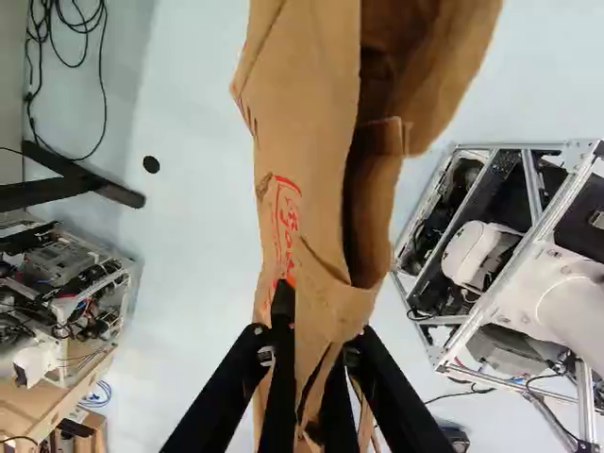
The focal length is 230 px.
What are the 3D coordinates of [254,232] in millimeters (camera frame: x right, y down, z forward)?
(-257, -13, 1029)

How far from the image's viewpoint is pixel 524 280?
420mm

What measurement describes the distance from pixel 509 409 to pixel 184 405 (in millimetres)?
2128

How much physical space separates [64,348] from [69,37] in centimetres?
120.6

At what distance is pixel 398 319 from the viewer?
115.4cm

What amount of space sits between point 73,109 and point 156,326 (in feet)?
3.668

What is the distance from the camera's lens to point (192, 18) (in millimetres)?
766

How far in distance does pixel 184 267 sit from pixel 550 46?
5.621 feet

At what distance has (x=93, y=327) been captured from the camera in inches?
42.35

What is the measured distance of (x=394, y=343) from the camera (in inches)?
47.73

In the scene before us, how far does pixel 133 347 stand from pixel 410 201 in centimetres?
176.6

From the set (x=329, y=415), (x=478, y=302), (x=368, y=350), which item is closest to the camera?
(x=329, y=415)

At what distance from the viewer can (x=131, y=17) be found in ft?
2.539

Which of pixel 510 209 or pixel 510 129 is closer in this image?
pixel 510 209

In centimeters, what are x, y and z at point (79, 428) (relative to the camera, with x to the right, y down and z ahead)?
(-174.5, 146.4, 159.5)

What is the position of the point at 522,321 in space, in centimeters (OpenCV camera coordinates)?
(42.9, 17.4, 44.5)

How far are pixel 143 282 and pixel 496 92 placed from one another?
69.49 inches

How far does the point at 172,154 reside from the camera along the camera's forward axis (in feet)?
3.067

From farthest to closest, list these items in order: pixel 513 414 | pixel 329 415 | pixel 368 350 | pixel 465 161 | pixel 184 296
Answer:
pixel 513 414
pixel 184 296
pixel 465 161
pixel 368 350
pixel 329 415

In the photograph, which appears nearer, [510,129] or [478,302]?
[478,302]

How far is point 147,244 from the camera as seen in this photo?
1.092 metres

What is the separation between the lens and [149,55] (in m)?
0.815

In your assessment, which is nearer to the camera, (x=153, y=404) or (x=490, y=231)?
(x=490, y=231)
